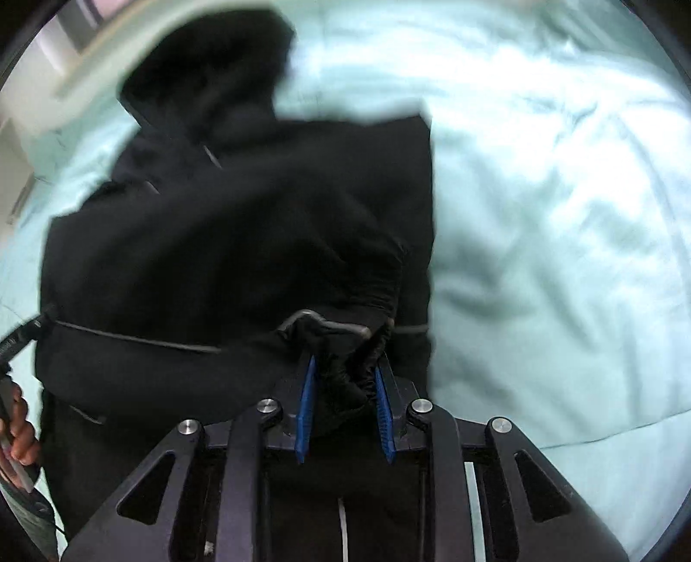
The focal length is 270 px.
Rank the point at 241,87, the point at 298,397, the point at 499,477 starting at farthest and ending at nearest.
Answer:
the point at 241,87, the point at 298,397, the point at 499,477

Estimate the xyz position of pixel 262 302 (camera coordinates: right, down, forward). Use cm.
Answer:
(-4.1, 0.8, 12.9)

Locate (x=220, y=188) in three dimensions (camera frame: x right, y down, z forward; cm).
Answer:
(-6.7, -5.4, 12.6)

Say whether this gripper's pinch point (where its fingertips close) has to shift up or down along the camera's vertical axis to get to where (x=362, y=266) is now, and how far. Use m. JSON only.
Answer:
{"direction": "up", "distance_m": 0.047}

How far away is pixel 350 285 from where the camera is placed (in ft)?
0.420

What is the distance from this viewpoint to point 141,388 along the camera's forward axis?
0.108m

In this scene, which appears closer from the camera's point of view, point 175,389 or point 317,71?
point 175,389

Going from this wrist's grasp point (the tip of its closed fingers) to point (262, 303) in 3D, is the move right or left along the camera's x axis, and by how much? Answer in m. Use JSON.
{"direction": "left", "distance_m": 0.042}

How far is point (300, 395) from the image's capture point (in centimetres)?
7.5

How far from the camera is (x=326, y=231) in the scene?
126 mm

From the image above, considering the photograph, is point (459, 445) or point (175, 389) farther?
point (175, 389)

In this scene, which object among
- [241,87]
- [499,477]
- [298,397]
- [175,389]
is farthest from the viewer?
[241,87]

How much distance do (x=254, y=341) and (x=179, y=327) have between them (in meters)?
0.044

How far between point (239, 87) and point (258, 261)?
0.220m

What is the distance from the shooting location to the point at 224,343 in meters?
0.126

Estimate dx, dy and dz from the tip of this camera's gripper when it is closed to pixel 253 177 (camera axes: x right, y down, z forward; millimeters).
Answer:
(-51, -96, 0)

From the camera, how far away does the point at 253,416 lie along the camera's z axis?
63 millimetres

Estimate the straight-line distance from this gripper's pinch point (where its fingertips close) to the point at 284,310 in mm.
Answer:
40

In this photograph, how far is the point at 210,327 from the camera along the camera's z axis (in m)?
0.125

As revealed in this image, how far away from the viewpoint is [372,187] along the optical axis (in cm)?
13.8

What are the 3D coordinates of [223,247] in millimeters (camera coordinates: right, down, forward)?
(-61, -20, 123)

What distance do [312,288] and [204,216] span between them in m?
0.068

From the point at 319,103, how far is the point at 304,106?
1.8cm

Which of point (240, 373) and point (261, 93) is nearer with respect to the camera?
point (240, 373)

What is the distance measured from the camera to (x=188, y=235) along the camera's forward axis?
11.9 centimetres

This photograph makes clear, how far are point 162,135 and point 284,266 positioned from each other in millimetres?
218

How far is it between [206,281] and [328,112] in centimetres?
23.8
